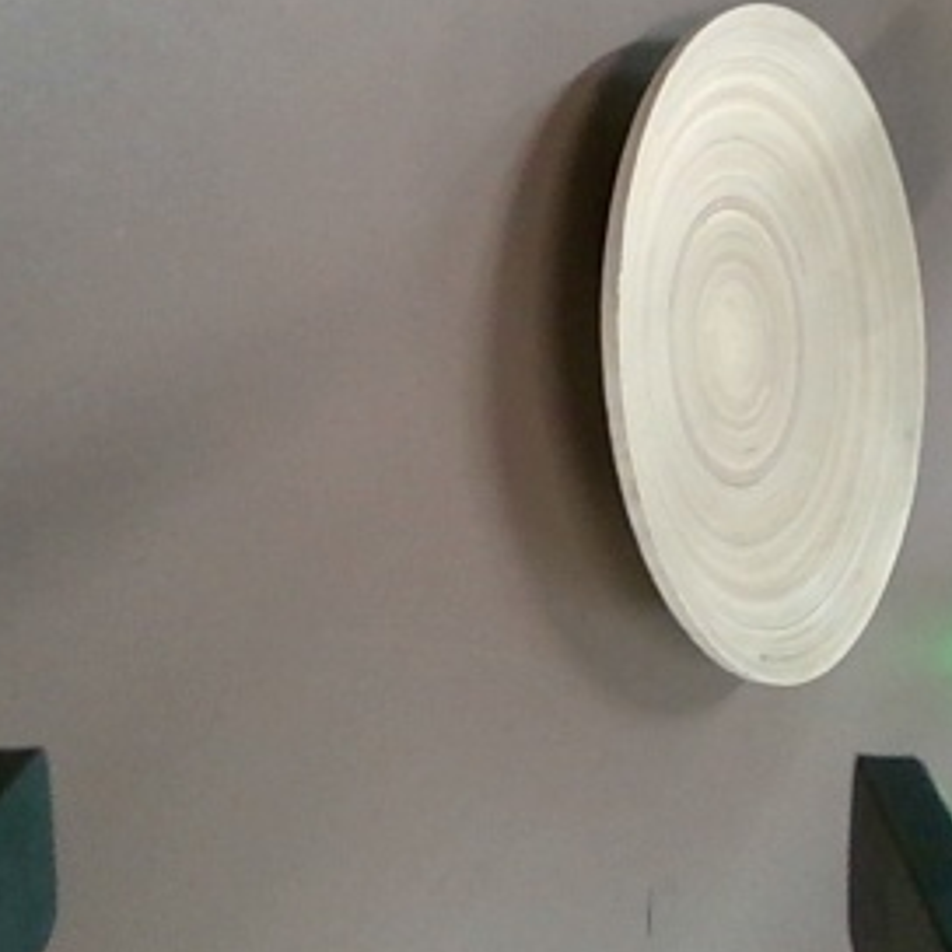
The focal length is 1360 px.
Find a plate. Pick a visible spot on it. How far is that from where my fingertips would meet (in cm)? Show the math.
Where the fingertips would meet: at (450, 836), depth ≈ 16.4 cm
Plate: at (764, 341), depth ≈ 64.9 cm
Forward = object depth − fingertip depth = 64.9 − 16.4 = 48.5 cm
Right of the fingertips ≈ 11.9 cm
Down from the fingertips ≈ -5.4 cm
Straight-line distance = √(forward² + right² + down²) = √(48.5² + 11.9² + (-5.4)²) = 50.2 cm
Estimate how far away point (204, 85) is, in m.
0.397
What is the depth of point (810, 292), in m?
0.682
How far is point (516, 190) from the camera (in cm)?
51.8
